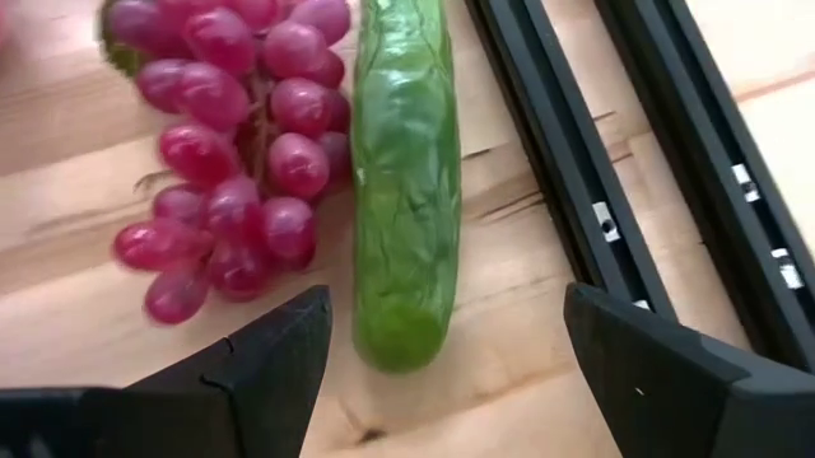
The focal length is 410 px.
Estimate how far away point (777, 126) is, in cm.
16.9
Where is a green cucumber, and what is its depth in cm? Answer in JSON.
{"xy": [405, 180], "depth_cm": 12.6}
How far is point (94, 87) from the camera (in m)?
0.17
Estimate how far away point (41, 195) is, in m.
0.16
